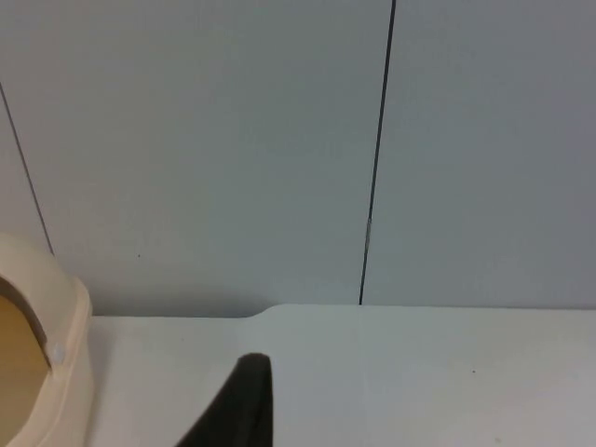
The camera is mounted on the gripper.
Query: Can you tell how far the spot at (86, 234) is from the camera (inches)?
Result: 26.5 inches.
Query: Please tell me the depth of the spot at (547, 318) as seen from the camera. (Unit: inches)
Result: 28.8 inches.
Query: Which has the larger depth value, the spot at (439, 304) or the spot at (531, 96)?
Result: The spot at (439, 304).
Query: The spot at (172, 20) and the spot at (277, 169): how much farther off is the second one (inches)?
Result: 3.8 inches.
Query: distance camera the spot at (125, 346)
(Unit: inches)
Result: 26.9 inches.
